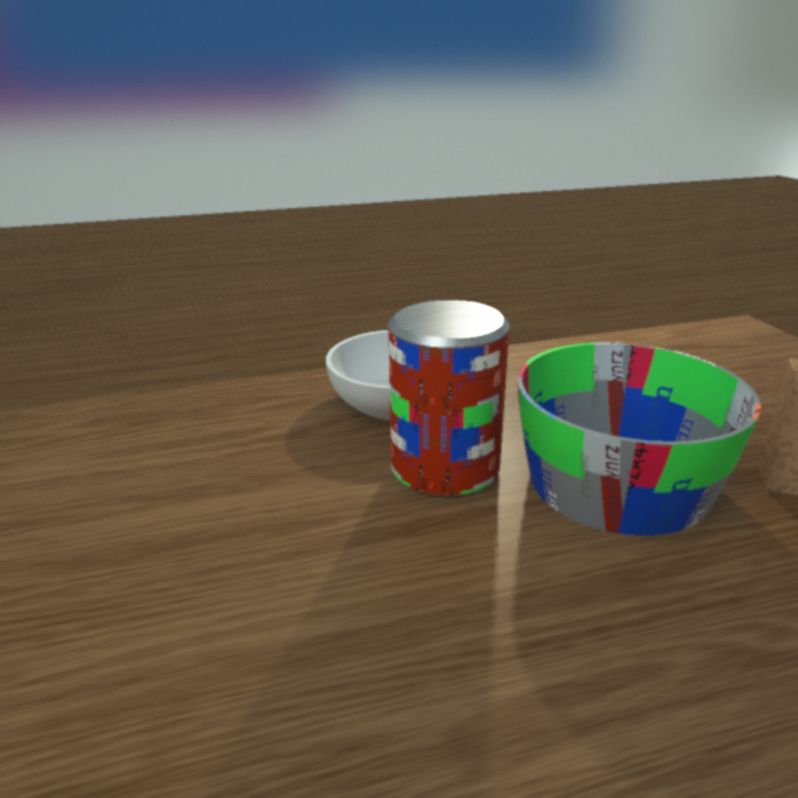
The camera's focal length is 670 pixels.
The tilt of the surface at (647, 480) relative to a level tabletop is 80 degrees.
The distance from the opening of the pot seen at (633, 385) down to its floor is 68 mm.
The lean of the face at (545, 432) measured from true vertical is 8 degrees.
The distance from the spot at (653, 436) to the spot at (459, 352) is 185 mm.
